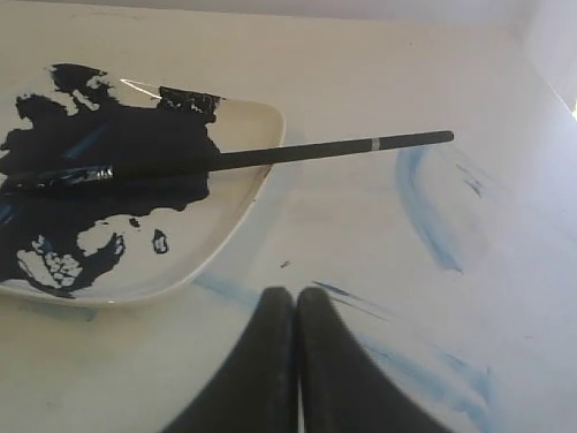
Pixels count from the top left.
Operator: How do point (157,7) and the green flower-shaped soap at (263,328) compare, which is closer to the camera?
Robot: No green flower-shaped soap visible.
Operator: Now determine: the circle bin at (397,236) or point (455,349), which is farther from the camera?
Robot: Not in frame.
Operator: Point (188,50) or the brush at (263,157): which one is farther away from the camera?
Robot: Point (188,50).
